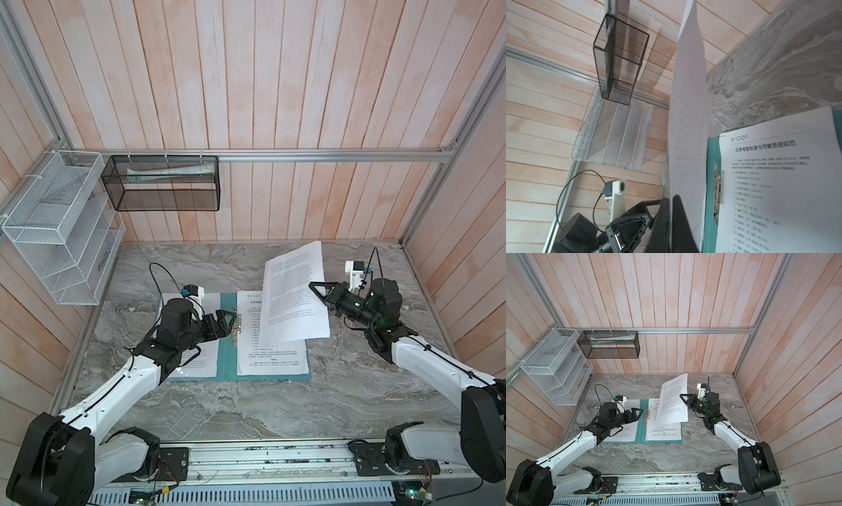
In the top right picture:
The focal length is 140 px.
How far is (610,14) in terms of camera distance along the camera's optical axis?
0.39m

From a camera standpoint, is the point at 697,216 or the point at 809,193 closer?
the point at 697,216

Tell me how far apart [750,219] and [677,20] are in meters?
0.50

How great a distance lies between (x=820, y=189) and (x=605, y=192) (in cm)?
39.4

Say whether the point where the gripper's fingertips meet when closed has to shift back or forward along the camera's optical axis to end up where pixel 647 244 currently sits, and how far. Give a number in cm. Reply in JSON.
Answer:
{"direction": "back", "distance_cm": 3.4}

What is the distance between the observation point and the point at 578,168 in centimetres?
67.8

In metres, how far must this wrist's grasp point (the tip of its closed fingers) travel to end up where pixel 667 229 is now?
0.03

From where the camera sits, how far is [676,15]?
0.41m

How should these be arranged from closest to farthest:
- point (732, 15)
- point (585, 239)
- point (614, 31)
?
point (585, 239) < point (732, 15) < point (614, 31)

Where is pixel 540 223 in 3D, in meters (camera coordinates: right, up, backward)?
(-0.579, -0.391, -0.586)

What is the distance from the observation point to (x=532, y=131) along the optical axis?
0.63 metres

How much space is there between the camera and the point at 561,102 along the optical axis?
2.307ft

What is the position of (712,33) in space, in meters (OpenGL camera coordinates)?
(0.121, 0.270, -0.439)

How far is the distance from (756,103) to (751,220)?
21.7 cm

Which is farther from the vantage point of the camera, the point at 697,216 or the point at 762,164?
the point at 762,164

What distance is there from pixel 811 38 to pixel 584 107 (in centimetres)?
87.6

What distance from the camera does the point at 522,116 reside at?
62.7cm

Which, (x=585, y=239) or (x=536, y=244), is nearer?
(x=585, y=239)

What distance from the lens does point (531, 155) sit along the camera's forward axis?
0.62 metres

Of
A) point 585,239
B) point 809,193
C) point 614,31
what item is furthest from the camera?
point 614,31

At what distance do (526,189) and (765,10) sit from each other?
104.9cm

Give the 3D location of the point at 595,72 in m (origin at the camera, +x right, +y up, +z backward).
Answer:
(-0.420, 0.268, -0.732)

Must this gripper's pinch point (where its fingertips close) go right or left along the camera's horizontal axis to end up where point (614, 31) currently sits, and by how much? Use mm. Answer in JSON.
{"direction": "left", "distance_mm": 177}

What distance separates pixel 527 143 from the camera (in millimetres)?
617

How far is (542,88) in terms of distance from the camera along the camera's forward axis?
26.79 inches

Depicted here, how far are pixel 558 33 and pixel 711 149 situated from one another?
70.5 cm

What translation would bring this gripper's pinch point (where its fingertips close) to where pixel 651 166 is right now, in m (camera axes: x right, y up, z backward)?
(-0.127, -0.170, -0.728)
